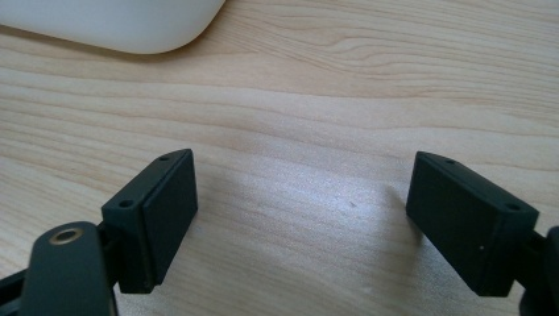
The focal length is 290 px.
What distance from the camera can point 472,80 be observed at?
0.132 metres

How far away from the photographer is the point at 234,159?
0.364 ft

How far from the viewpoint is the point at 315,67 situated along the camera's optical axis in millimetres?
133

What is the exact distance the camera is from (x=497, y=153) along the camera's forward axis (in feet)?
0.376

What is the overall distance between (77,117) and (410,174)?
0.138 m

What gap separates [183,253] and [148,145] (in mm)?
46

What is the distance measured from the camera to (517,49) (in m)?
0.142

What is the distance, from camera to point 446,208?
7.4cm

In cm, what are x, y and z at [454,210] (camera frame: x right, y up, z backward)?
(4.4, -1.3, -7.2)

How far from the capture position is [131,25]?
11.0 cm

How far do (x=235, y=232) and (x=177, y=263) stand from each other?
0.069 ft

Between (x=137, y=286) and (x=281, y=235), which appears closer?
(x=137, y=286)

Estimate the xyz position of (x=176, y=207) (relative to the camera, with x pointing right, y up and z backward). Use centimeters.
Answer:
(-2.8, -1.3, -7.7)

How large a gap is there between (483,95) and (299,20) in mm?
94

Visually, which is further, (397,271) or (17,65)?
(17,65)

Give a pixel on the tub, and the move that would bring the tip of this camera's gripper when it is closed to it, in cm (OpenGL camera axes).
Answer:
[119, 25], offset (-7.1, 5.8, 0.2)

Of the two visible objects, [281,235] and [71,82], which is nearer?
[281,235]

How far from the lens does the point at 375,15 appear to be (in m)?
0.152
